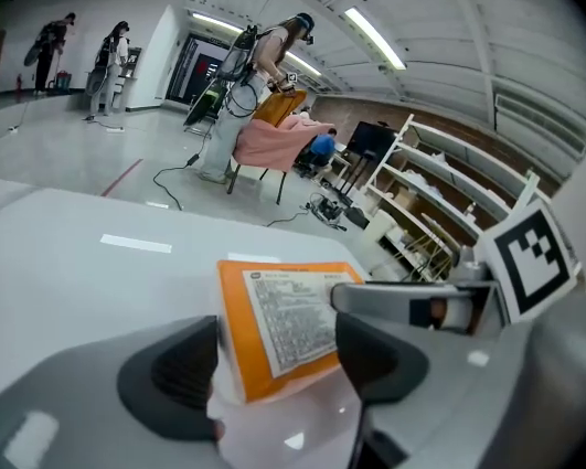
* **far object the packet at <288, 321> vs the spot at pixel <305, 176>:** The spot at pixel <305, 176>
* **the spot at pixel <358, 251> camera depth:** 1.66 m
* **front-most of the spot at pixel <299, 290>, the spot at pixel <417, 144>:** The spot at pixel <299, 290>
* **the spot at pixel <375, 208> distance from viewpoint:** 2.73 m
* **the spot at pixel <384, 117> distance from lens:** 3.05 m
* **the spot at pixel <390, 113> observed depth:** 2.95 m
